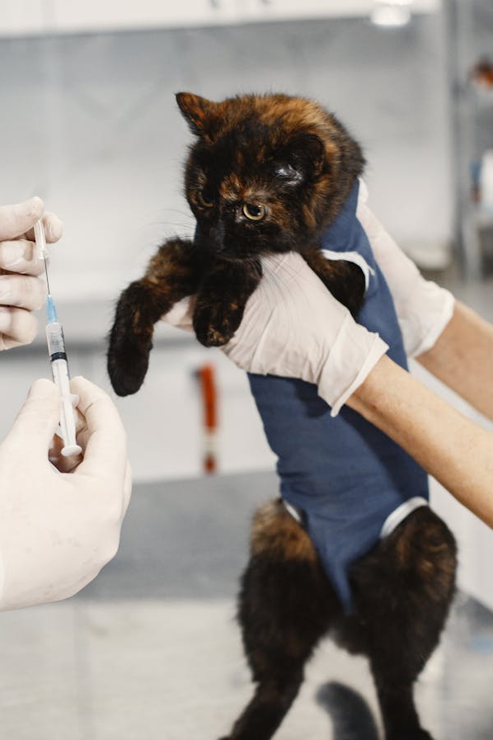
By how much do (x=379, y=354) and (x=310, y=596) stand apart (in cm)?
27

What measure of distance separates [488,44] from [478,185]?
52 centimetres

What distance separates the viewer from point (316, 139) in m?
1.03

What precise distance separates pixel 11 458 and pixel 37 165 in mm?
2659

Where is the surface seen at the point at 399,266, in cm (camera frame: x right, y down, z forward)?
(18, -12, 119)

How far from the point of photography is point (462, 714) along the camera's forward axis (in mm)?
1092

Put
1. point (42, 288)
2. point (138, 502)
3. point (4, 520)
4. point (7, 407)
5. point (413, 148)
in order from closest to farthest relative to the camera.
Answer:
point (4, 520)
point (42, 288)
point (138, 502)
point (7, 407)
point (413, 148)

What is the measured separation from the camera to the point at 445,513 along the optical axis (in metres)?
1.43

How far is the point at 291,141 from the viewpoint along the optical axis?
3.39 ft

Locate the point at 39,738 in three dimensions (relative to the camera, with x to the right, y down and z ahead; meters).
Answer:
(-0.23, 0.41, 1.07)

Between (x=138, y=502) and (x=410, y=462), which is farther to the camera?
(x=138, y=502)

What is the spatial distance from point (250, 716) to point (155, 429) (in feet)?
5.89

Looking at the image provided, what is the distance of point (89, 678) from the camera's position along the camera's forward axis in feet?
3.94

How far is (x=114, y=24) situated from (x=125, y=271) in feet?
2.70

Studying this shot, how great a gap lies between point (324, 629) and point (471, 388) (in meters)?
0.42

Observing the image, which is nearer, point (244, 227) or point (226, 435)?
point (244, 227)

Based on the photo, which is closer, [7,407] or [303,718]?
[303,718]

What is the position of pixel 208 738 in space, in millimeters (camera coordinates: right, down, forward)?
(-42, 404, 1059)

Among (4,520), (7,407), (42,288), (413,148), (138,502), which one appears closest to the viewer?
(4,520)

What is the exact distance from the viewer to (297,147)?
1.04 m

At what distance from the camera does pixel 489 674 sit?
1.18 metres

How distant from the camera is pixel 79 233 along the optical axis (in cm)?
335

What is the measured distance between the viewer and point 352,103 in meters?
3.34
